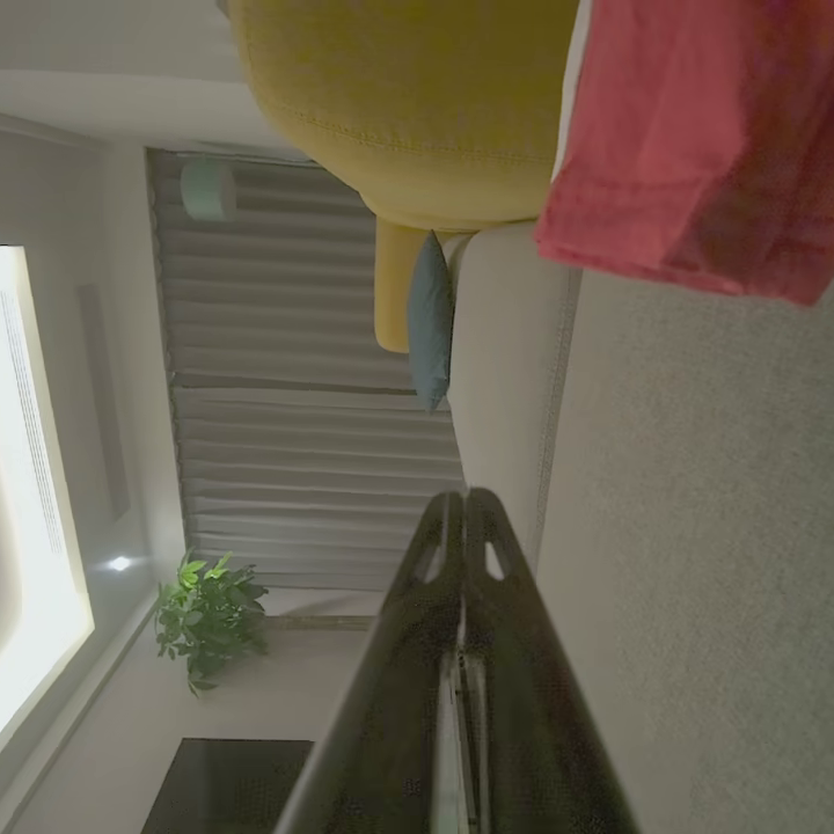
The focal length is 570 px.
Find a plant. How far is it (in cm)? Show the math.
Pixel: (209, 619)
Opposite edges: (159, 650), (255, 581)
Size in the image = √((255 − 159)² + (650 − 581)²) = 118 px
Actual size ≈ 70.7 cm
Depth = focal length × actual size ÷ size in the image = 570 × 70.7 ÷ 118 = 341.5 cm
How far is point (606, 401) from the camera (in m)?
0.320
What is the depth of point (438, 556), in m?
0.089
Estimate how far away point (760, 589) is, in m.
0.184
